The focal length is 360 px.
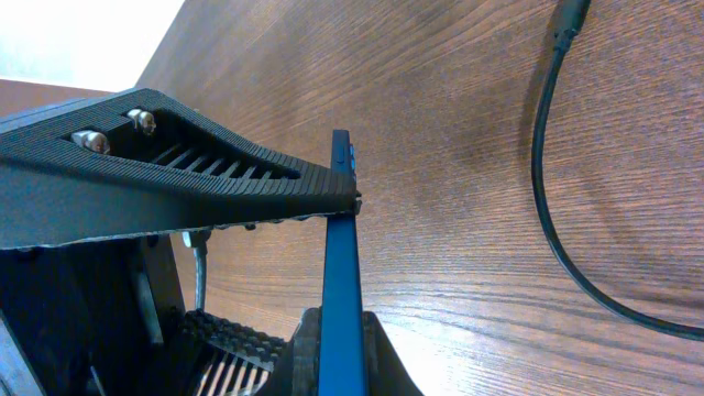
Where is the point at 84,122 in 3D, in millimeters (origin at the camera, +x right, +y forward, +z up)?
(-64, 85, 18)

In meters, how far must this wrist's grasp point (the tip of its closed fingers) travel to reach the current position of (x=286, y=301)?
0.278

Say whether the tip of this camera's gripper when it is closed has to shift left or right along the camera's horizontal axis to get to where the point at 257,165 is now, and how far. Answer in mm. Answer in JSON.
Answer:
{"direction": "left", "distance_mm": 27}

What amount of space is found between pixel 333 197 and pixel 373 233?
0.562 ft

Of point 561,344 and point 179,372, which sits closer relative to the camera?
point 179,372

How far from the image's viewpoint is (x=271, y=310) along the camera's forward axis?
38.1 centimetres

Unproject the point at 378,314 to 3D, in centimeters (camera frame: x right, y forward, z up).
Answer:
(2.2, 26.1, -8.6)

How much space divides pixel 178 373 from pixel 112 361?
0.082ft

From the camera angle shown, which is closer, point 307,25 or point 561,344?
point 561,344

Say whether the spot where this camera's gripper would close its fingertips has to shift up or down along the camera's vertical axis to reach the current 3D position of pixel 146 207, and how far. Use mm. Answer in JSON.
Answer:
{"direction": "up", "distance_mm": 33}

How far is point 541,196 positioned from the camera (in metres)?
0.165

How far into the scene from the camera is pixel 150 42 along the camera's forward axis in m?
0.617

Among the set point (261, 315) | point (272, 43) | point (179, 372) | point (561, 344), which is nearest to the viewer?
point (179, 372)

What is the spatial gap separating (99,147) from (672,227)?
0.632 feet

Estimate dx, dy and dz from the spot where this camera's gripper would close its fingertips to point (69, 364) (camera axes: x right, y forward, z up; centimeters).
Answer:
(-7.5, 0.0, -1.0)

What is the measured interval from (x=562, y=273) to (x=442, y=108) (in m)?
0.109

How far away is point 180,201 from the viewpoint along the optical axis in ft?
0.257

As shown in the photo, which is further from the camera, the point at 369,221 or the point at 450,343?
the point at 369,221

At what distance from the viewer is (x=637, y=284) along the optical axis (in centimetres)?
14.7

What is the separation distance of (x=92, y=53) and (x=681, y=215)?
2.648ft

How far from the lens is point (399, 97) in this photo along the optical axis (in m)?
0.235

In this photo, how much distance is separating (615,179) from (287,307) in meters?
0.293

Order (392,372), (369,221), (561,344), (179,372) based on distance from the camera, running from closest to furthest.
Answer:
(392,372), (179,372), (561,344), (369,221)

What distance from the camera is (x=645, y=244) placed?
14.4 centimetres

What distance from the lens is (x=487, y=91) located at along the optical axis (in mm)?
190

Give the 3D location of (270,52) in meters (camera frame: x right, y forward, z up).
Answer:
(-0.078, 0.354, 0.144)

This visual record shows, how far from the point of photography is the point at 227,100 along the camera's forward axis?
1.429 feet
